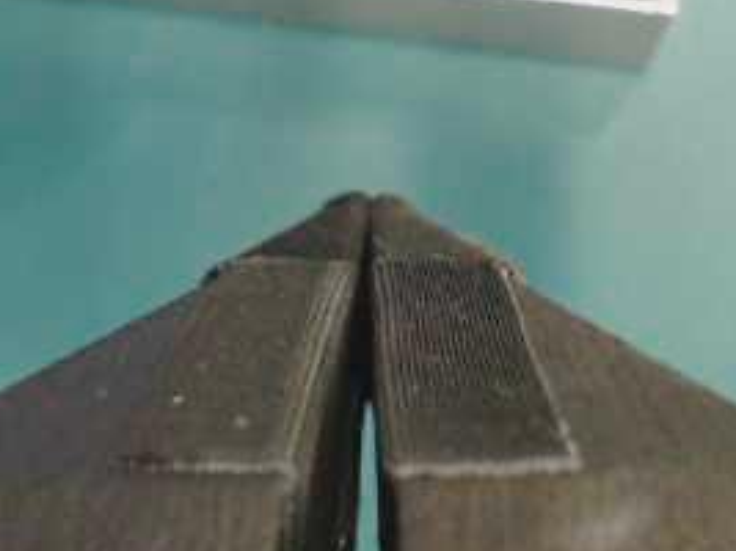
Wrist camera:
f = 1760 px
(1) What's the depth of the surface at (42, 4) in this frame, in millimetres? Return JSON.
Solution: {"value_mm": 340}
(2) How far away from the viewer does the surface at (712, 356) sit, in millimetres? Return JSON.
Solution: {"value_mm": 323}
(3) Measure how far the surface at (712, 356) and the surface at (547, 252) are from each other. I need it in millimetres. Return JSON.
Solution: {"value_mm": 36}
(4) What's the straight distance from the surface at (425, 117) over to the surface at (81, 42), in millimetres? Return JSON.
Solution: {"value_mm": 68}
